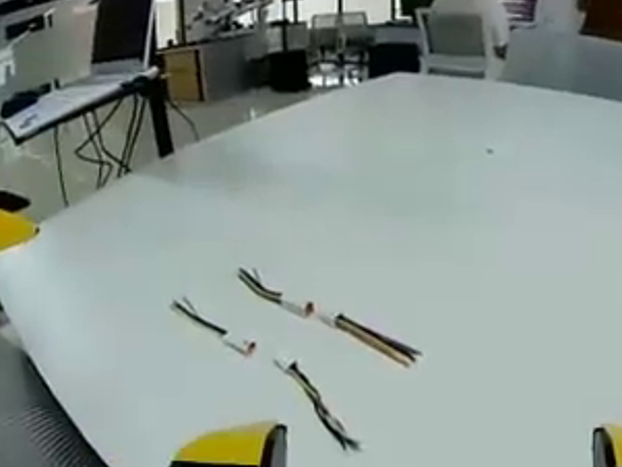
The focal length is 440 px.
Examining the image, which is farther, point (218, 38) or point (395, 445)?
point (218, 38)

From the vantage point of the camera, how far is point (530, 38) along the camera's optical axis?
1.130 m

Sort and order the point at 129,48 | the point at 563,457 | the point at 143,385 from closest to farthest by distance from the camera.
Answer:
the point at 563,457 < the point at 143,385 < the point at 129,48

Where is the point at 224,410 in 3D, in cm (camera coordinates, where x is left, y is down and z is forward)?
(6.0, 11.0, 26.1)

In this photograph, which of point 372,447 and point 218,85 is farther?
point 218,85

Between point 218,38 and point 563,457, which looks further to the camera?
point 218,38

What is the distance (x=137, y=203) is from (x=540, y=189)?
53.0 cm

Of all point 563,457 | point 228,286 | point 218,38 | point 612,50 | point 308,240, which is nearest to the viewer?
point 563,457

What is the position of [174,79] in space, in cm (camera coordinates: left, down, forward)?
(175.4, -183.0, 495.9)

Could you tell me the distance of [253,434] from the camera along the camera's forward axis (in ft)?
0.331

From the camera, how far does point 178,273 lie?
0.408m

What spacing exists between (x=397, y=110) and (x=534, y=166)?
1.236 ft

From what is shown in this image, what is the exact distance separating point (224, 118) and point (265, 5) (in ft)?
7.033

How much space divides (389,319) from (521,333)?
3.83 inches

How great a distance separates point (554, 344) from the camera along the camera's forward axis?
25.9 cm

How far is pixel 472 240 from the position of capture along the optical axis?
0.391 meters

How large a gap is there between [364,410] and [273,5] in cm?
621.9

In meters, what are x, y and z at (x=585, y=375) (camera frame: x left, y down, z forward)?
(-0.171, 0.093, 0.229)

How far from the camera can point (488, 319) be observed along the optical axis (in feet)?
0.969

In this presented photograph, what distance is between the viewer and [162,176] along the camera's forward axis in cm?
66.4

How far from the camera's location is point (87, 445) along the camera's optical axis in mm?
246

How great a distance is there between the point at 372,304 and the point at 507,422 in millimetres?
142

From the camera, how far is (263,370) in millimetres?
286
